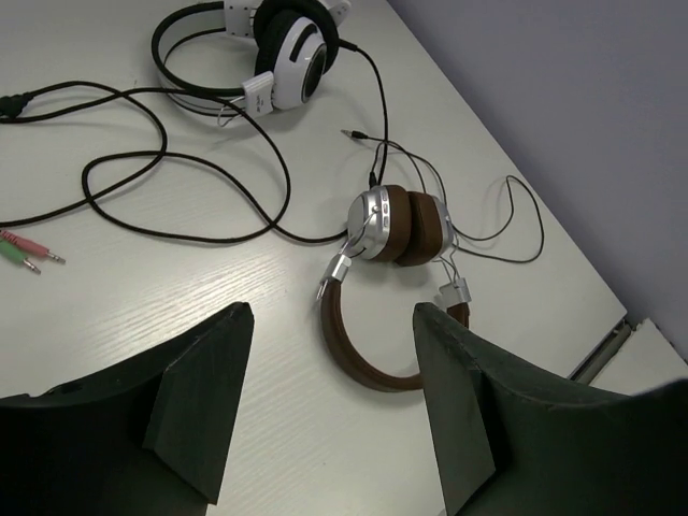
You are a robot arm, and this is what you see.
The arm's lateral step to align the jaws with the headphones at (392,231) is 50 mm to the right.
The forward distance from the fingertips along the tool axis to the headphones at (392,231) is 193 mm.
